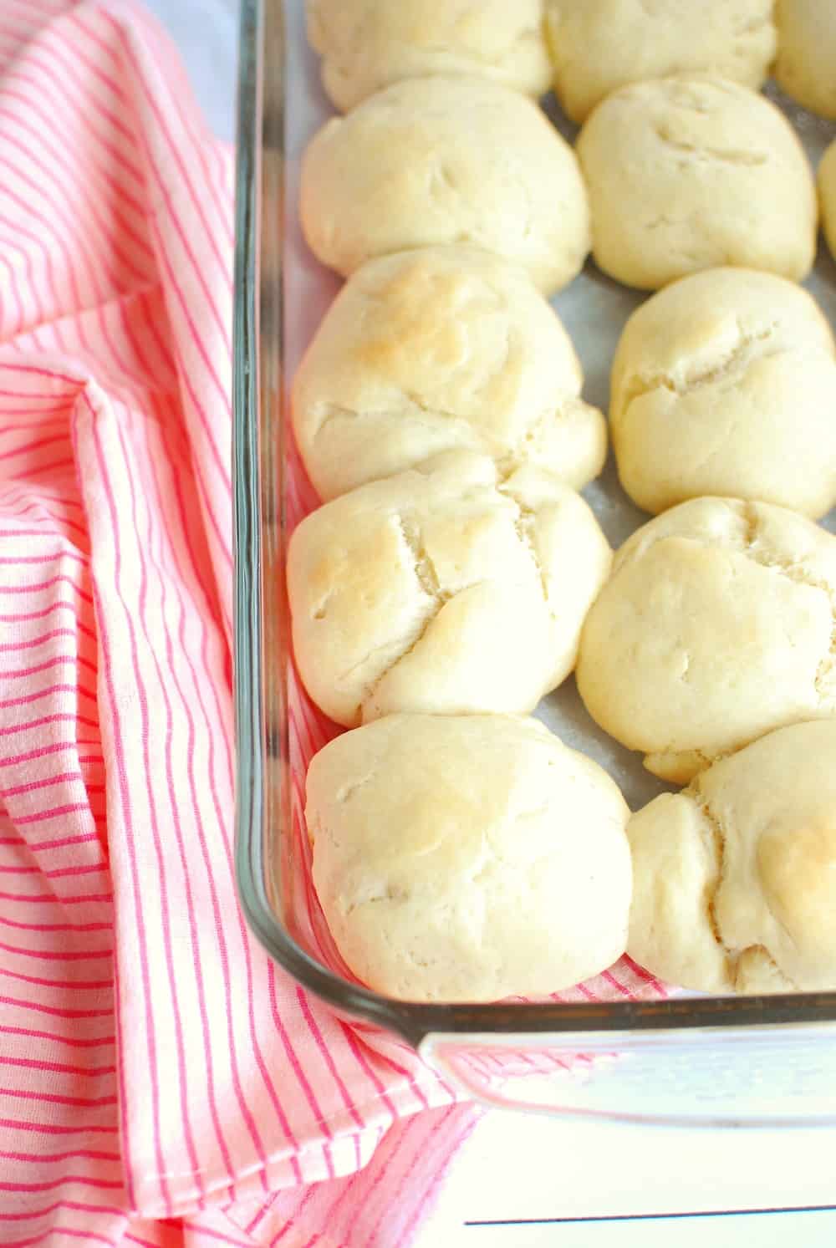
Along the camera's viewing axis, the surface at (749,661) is 0.388 m out.
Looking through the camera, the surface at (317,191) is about 0.472 m away.
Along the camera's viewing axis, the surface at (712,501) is 0.417 m out.
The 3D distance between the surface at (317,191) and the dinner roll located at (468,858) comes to 0.194 m.
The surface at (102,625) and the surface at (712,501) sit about 0.138 m from each other.
